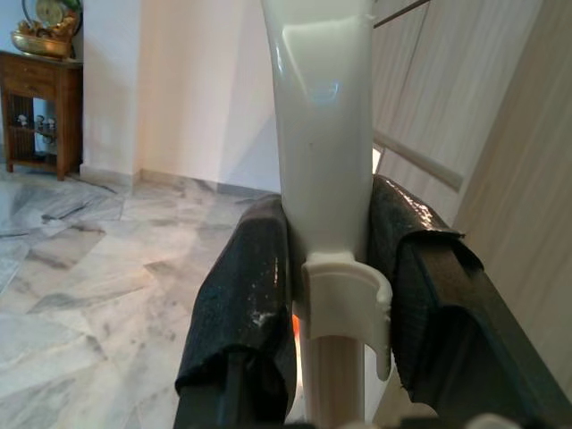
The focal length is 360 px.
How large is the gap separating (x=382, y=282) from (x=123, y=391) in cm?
119.0

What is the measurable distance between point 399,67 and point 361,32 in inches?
40.18

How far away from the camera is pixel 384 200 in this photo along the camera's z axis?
74 mm

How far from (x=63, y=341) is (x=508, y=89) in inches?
53.30

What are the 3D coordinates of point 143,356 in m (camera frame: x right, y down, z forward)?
(-0.462, 0.467, 1.167)

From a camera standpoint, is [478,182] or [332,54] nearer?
[332,54]

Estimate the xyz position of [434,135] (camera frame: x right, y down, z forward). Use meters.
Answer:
(0.295, -0.151, 0.722)

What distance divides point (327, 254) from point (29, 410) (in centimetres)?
119.1

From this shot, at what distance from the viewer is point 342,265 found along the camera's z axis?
0.069 metres

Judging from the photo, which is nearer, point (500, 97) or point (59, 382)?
point (500, 97)

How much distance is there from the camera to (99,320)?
4.187ft

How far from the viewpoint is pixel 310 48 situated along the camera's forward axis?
6.7 cm

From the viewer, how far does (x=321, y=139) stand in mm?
70

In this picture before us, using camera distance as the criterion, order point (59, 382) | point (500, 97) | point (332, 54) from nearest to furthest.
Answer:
point (332, 54), point (500, 97), point (59, 382)

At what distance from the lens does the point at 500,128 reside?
530mm

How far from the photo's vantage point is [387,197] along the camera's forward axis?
7.5 centimetres

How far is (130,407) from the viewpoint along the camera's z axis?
989mm

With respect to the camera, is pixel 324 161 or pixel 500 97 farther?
pixel 500 97

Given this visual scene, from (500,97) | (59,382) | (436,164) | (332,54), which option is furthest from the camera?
(59,382)

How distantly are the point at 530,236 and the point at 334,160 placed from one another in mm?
607

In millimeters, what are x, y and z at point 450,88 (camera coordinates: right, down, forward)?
(312, -233, 692)

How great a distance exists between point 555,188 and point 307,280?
59.4 centimetres

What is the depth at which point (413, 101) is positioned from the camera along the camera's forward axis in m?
0.849
